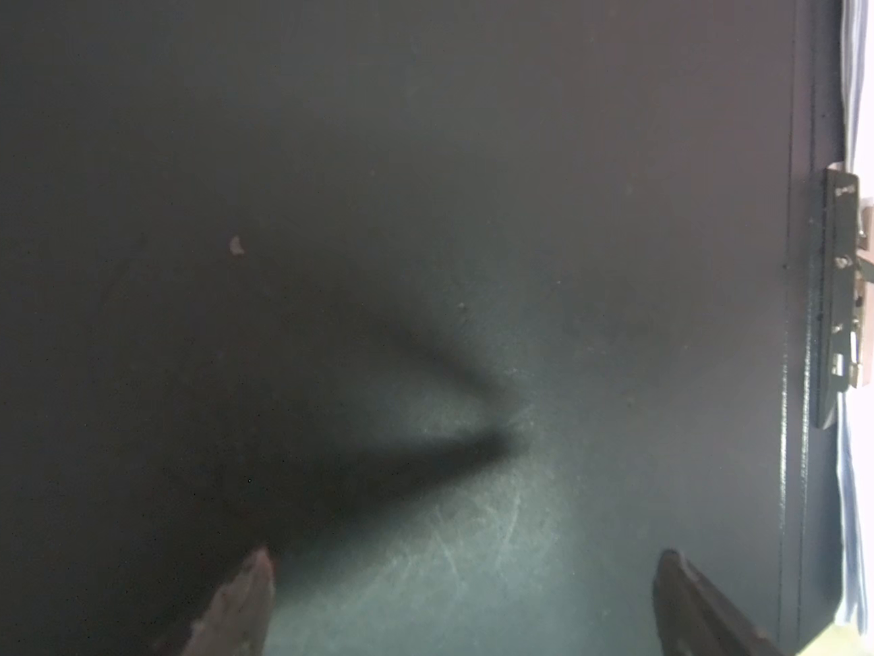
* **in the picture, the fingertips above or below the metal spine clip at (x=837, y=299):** below
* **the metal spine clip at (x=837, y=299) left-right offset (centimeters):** right by 15
